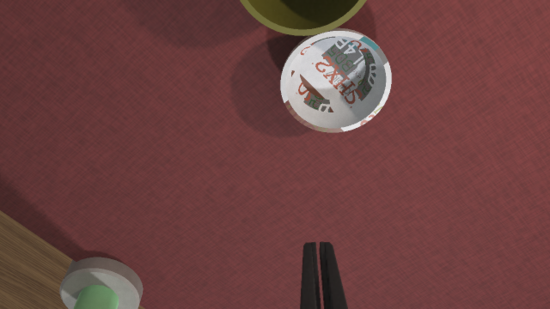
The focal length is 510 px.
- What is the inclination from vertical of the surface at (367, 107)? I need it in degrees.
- 13 deg
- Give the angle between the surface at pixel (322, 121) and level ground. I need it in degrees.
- 79 deg
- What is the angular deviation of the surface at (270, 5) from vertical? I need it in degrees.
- 6 deg
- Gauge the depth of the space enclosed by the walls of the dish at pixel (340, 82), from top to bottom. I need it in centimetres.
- 3cm
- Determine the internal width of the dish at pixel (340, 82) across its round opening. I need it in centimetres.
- 8cm
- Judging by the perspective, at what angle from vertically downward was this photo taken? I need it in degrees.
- 32 deg
